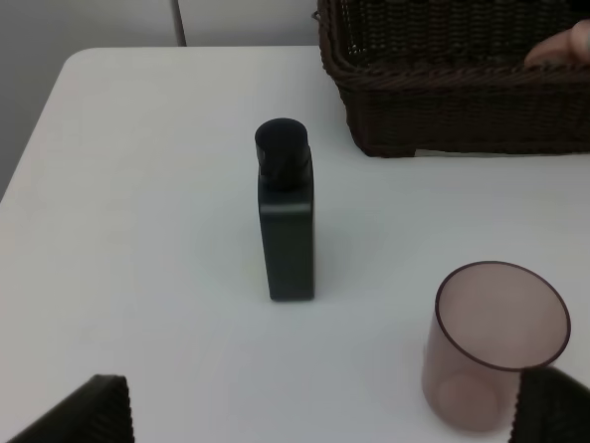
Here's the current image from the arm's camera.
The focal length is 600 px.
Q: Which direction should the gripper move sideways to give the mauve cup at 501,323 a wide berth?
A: Left.
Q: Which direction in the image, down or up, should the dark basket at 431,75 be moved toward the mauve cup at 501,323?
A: Down.
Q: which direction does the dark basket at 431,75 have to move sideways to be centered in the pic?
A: Left.
